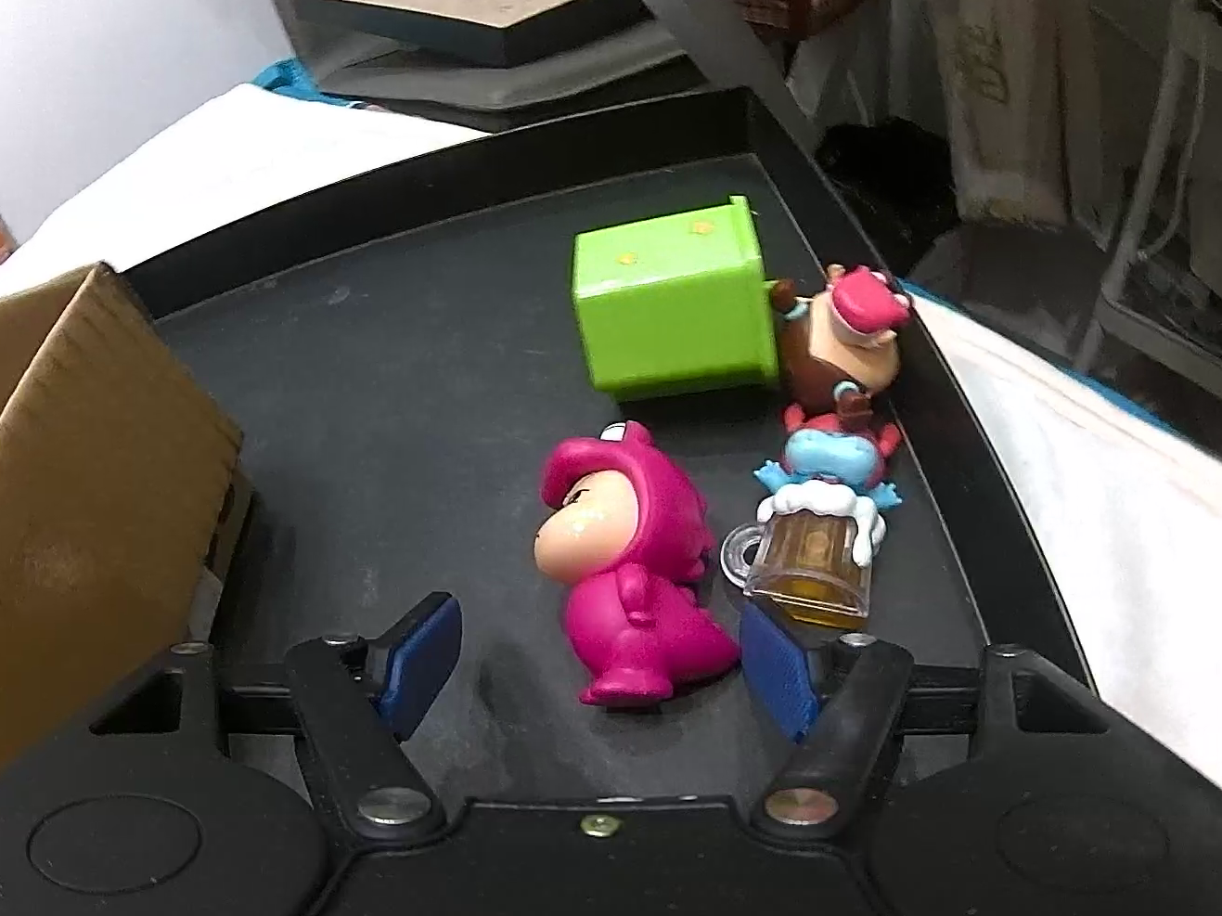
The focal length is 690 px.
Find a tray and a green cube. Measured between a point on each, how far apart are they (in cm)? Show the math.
Tray: pixel (386, 336), depth: about 25.4 cm
Green cube: pixel (670, 294), depth: about 17.3 cm
Gap in the image plane: about 9.9 cm
Depth gap = 25.4 - 17.3 = 8.1 cm
Total distance = sqrt(gap in the image plane^2 + depth gap^2) = sqrt(9.9^2 + 8.1^2) = 12.8 cm
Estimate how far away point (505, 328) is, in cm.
24.2
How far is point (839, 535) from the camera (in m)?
0.153
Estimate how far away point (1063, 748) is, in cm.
5.7
